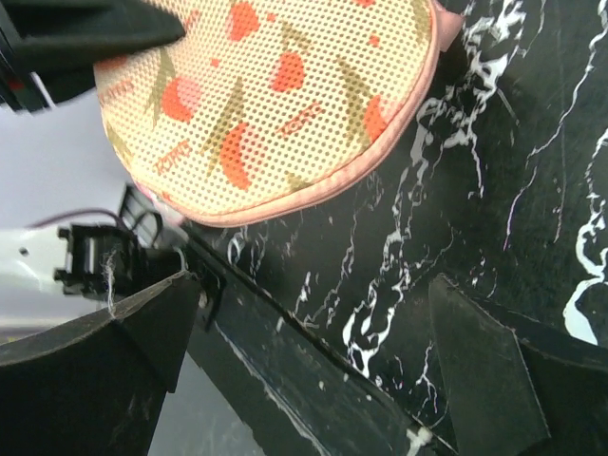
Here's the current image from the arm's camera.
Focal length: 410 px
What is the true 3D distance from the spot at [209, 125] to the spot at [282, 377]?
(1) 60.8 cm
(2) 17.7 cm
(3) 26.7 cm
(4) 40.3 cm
3
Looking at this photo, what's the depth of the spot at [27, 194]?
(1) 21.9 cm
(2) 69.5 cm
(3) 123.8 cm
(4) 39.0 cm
2
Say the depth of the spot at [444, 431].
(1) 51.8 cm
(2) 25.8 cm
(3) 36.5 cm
2
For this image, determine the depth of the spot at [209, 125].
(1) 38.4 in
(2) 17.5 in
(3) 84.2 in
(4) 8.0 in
4
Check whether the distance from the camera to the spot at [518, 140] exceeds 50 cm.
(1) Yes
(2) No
2
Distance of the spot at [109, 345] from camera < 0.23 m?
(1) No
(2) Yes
2
